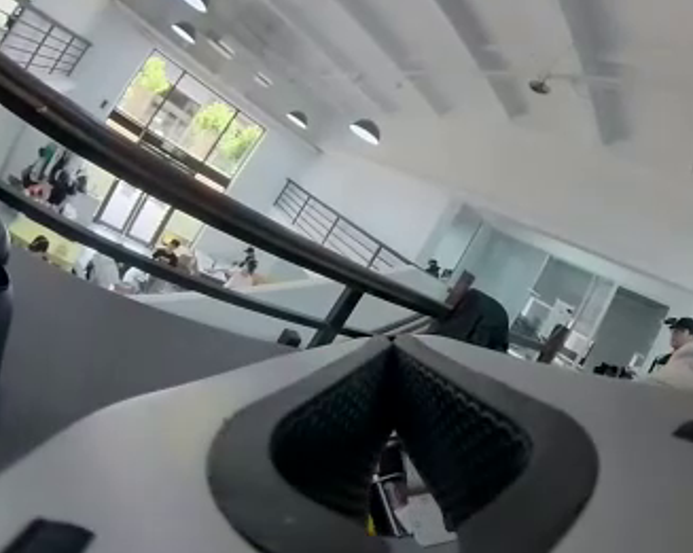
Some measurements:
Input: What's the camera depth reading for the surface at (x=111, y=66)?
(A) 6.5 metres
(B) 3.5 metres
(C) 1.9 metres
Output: (B)
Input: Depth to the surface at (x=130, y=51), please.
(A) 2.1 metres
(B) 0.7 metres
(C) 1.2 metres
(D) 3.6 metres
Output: (D)
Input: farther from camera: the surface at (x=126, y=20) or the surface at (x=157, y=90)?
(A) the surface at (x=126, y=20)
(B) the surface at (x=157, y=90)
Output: (B)
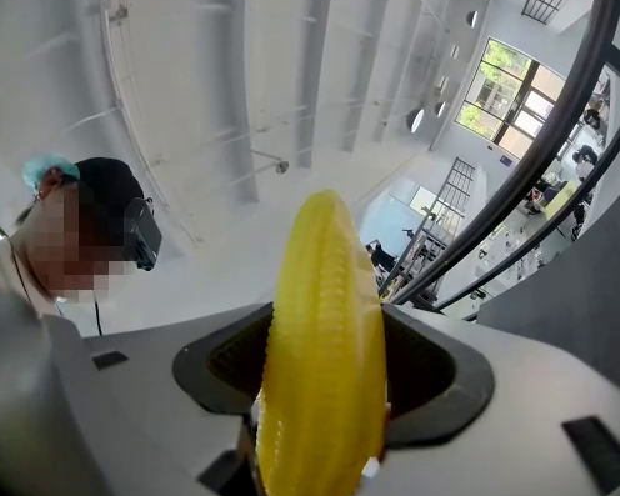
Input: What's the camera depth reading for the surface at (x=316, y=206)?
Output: 0.1 metres
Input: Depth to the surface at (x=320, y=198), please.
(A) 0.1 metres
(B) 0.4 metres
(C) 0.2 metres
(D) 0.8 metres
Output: (A)
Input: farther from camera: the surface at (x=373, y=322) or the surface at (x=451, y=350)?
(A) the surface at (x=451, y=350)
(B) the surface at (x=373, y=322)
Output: (B)
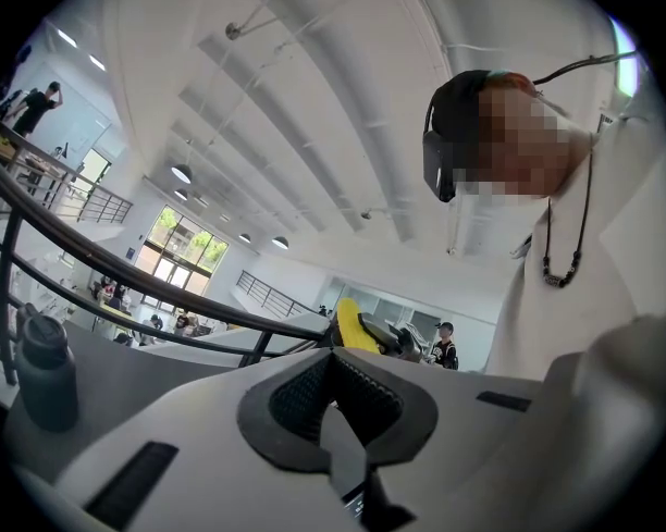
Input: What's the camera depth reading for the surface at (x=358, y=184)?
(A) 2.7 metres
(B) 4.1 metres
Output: (A)
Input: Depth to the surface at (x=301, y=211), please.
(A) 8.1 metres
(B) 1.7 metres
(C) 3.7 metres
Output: (C)
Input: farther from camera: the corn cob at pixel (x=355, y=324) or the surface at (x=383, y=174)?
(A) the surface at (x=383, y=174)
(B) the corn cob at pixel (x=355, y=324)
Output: (A)
